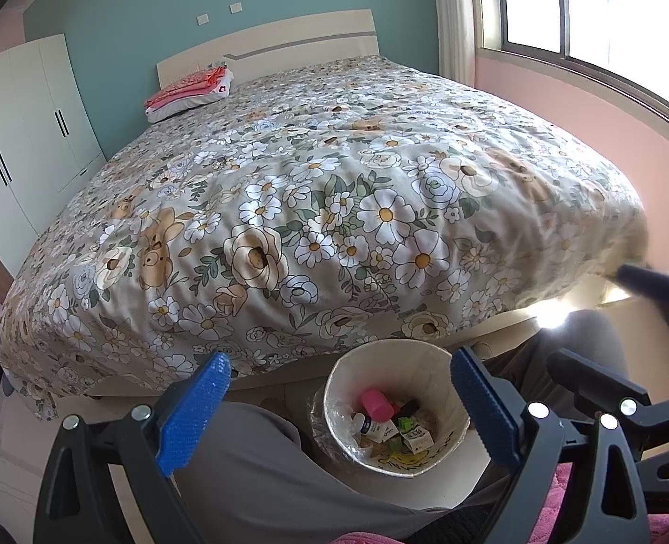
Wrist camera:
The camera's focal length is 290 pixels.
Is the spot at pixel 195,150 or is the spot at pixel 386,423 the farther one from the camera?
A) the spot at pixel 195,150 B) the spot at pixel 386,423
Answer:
A
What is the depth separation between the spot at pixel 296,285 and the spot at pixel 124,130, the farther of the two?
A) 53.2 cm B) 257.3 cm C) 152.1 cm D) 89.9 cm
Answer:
C
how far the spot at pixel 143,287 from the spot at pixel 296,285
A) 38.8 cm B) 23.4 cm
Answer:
B
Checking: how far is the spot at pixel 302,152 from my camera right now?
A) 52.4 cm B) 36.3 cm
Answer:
A
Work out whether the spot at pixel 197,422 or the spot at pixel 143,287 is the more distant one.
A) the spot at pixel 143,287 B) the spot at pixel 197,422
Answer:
A
